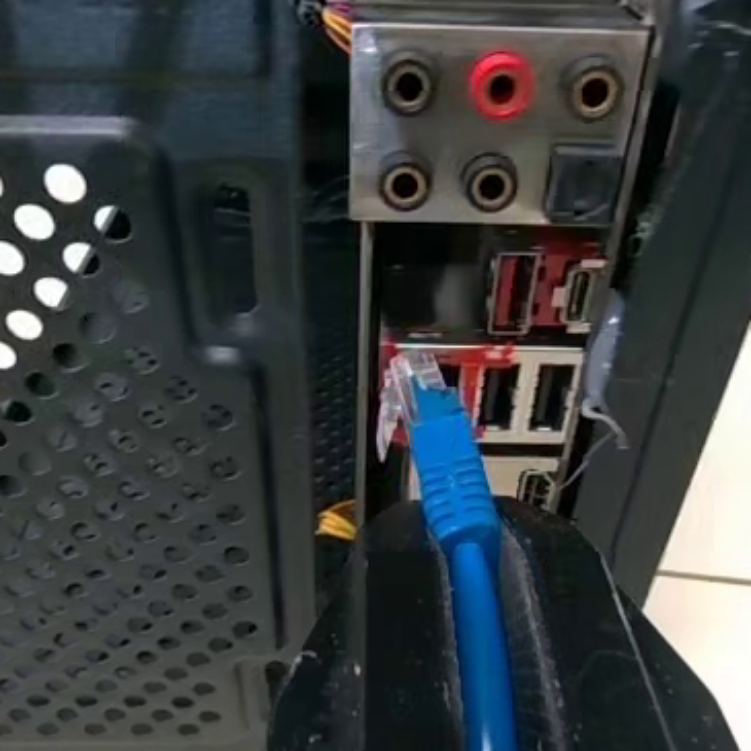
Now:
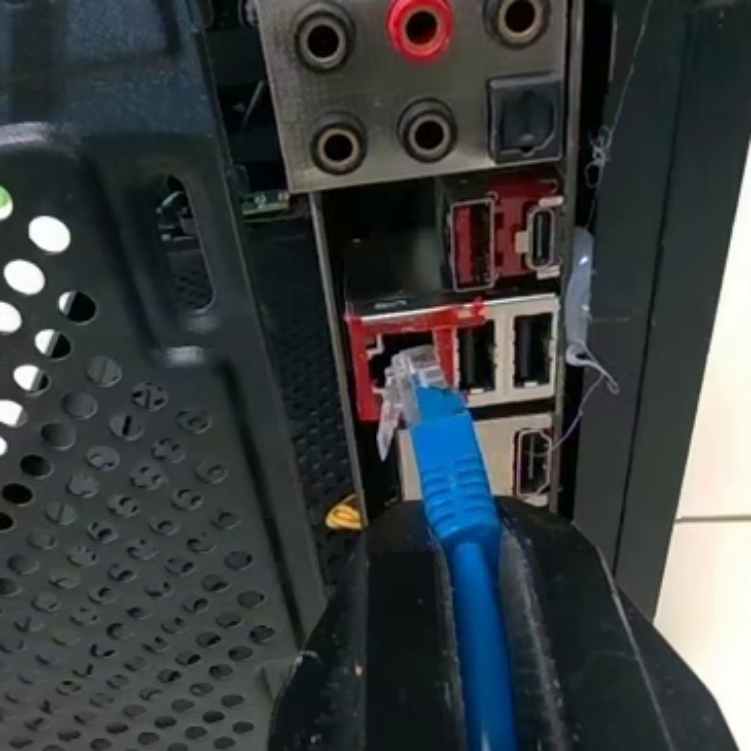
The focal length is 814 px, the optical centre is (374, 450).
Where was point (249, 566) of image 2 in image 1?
[245, 563]
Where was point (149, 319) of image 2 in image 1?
[194, 317]
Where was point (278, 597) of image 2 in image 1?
[267, 595]
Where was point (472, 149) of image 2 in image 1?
[528, 205]
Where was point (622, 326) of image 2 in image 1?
[637, 387]
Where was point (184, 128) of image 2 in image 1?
[261, 145]
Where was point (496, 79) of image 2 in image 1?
[562, 145]
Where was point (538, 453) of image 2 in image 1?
[539, 494]
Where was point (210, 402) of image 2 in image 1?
[238, 402]
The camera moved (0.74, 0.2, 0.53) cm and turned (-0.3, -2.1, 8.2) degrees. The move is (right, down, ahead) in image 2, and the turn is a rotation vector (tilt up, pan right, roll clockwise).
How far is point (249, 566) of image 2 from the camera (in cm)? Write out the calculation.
Same point in image 1: (245, 563)
Lens distortion: small
Without the rotation = (245, 563) rotated by (0.3, 2.1, -8.2) degrees = (292, 573)
Shift in x = 292 - 249 = 43 px
Pixels from centre = 292 - 374 = -82 px
Depth = (focal length * move right - pixels from centre * move ahead) / shift = (814 * 0.74 - (-82) * 0.53) / 43 = (602.36 - (-43.46)) / 43 = 645.82 / 43 = 15.0 cm
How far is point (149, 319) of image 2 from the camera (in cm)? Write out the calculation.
Same point in image 1: (194, 317)
Lens distortion: small
Without the rotation = (194, 317) rotated by (0.3, 2.1, -8.2) degrees = (208, 338)
Shift in x = 208 - 149 = 59 px
Pixels from centre = 208 - 374 = -166 px
Depth = (focal length * move right - pixels from centre * move ahead) / shift = (814 * 0.74 - (-166) * 0.53) / 59 = (602.36 - (-87.98)) / 59 = 690.34 / 59 = 11.7 cm
